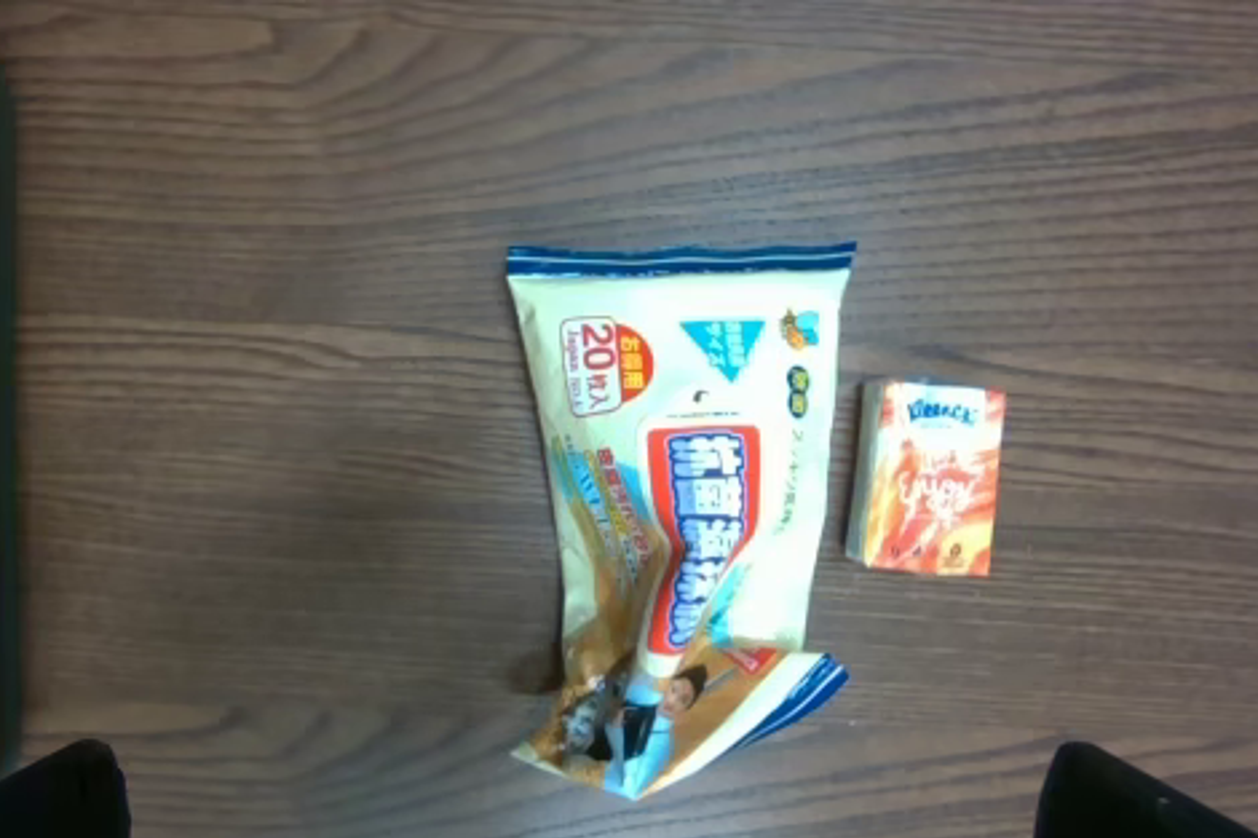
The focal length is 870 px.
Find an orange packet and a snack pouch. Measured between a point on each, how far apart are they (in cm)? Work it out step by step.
Orange packet: at (922, 518), depth ≈ 34.0 cm
Snack pouch: at (678, 336), depth ≈ 32.7 cm
Gap in the image plane ≈ 11.9 cm
Depth gap = 34.0 − 32.7 = 1.3 cm
Straight-line distance = √(gap in the image plane² + depth gap²) = √(11.9² + 1.3²) = 12.0 cm
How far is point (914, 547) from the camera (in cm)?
34.2
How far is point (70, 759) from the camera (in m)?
0.09
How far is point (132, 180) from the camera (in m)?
0.35
